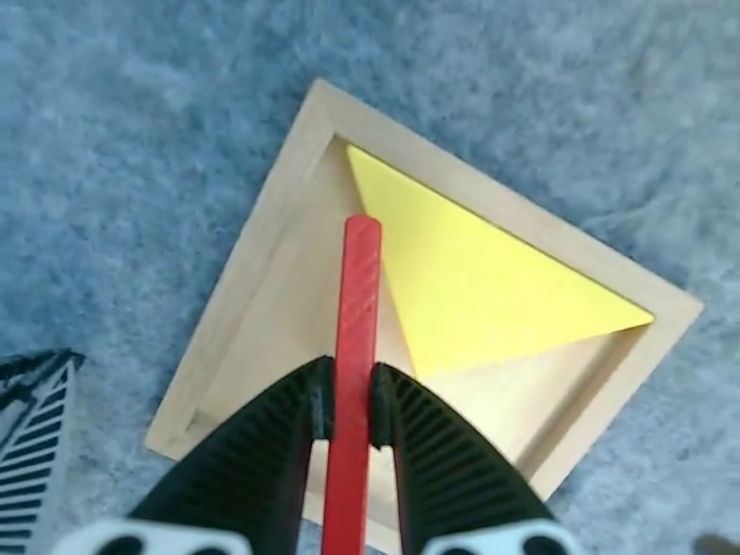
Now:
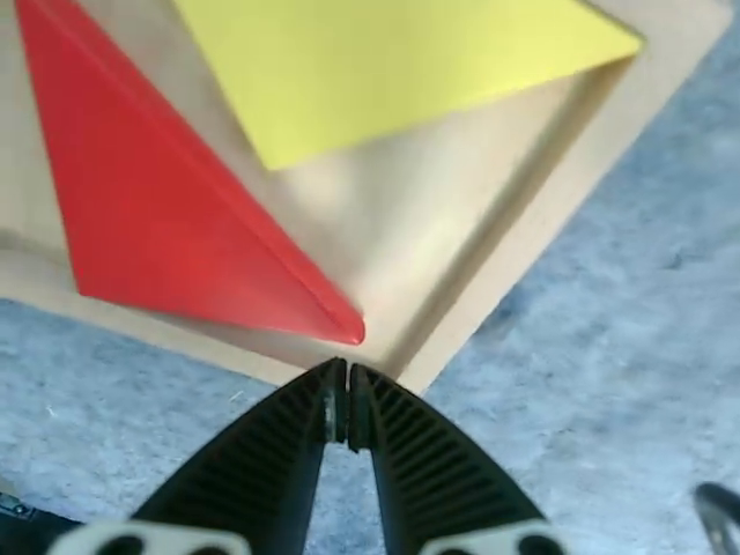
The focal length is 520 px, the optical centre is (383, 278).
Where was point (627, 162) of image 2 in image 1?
[645, 383]
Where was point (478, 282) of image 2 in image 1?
[548, 463]
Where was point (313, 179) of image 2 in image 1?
[435, 382]
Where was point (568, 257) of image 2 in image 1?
[608, 447]
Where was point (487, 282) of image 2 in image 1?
[554, 464]
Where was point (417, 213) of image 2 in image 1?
[504, 409]
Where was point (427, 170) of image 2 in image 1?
[514, 380]
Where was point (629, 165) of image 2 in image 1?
[647, 385]
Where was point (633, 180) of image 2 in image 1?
[650, 395]
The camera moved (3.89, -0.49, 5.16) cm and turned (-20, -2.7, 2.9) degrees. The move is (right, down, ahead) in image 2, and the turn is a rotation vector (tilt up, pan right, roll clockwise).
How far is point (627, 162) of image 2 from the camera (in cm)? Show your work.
In image 1: (645, 383)
Lens distortion: small
With the camera's turn undone = (645, 383) rotated by (20, 2.7, -2.9) degrees = (676, 185)
Disparity in x = 676 - 627 = 49 px
Pixels from centre = 676 - 383 = 293 px
Depth = (focal length · move right - pixels from centre · move ahead) / disparity = (520 · 3.89 - 293 · 5.16) / 49 = (2022.8 - 1511.88) / 49 = 510.92 / 49 = 10.4 cm
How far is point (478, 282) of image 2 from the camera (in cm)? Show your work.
In image 1: (548, 463)
Lens distortion: small
With the camera's turn undone = (548, 463) rotated by (20, 2.7, -2.9) degrees = (570, 267)
Disparity in x = 570 - 478 = 92 px
Pixels from centre = 570 - 383 = 187 px
Depth = (focal length · move right - pixels from centre · move ahead) / disparity = (520 · 3.89 - 187 · 5.16) / 92 = (2022.8 - 964.92) / 92 = 1057.88 / 92 = 11.5 cm
